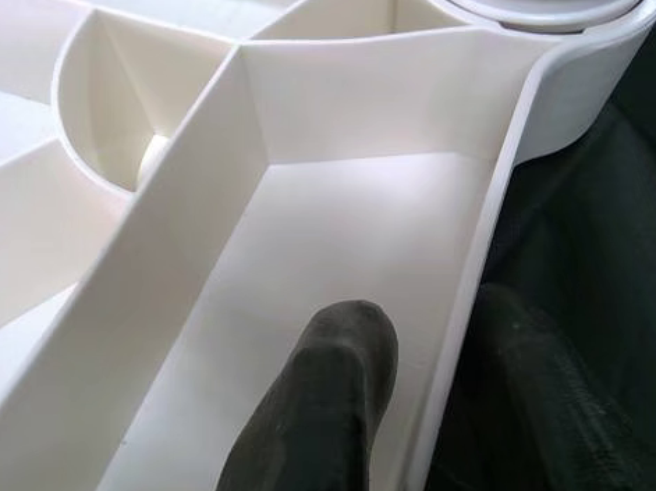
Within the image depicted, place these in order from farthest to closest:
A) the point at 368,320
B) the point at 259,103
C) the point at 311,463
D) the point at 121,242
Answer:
the point at 259,103 → the point at 121,242 → the point at 368,320 → the point at 311,463

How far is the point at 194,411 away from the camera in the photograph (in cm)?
13.1

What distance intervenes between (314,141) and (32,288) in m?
0.085

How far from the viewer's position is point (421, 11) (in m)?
0.151

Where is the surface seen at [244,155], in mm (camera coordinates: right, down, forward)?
(-23, -25, 162)

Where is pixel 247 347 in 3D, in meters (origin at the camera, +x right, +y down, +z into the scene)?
(-0.019, 0.025, 0.139)

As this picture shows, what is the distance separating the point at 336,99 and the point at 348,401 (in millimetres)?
105

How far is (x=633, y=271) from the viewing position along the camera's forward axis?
13.6 cm

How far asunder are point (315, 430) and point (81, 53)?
13.6 cm

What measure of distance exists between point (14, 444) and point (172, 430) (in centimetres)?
3.5

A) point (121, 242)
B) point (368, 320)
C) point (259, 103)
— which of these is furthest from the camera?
point (259, 103)

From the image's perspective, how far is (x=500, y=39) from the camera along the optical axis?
0.127 meters

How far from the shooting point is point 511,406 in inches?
2.58

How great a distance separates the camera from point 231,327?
143 mm

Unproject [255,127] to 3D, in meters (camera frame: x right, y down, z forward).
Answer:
(-0.020, -0.033, 0.164)

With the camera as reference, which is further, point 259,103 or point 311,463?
point 259,103

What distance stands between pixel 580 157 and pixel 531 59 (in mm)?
44

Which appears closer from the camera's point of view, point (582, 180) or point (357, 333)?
point (357, 333)

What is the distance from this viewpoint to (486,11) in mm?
136

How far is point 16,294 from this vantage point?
15.0 cm

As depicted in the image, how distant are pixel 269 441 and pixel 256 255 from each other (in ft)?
0.318

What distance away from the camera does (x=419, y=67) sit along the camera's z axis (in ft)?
0.456

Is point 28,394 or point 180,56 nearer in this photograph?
point 28,394
